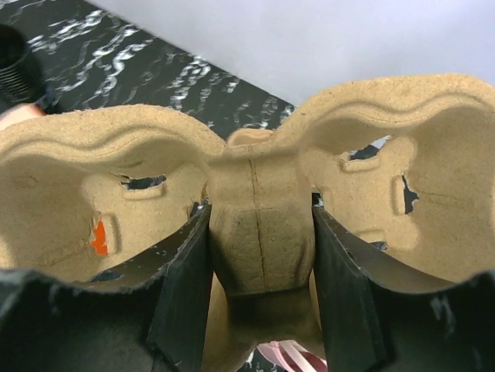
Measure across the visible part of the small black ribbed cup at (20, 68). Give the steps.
Physical size ≈ 10.2 cm
Edges: (20, 33), (20, 102)
Size in the image = 102 - 33 = 69 px
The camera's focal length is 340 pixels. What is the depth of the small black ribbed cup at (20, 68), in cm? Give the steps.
Depth = focal length · physical size / size in the image = 340 · 10.2 / 69 = 50.3 cm
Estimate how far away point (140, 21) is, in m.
0.692
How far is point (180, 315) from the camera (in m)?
0.085
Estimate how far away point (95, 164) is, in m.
0.119
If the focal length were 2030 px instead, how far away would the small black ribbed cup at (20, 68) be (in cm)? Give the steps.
Depth = focal length · physical size / size in the image = 2030 · 10.2 / 69 = 300.1 cm
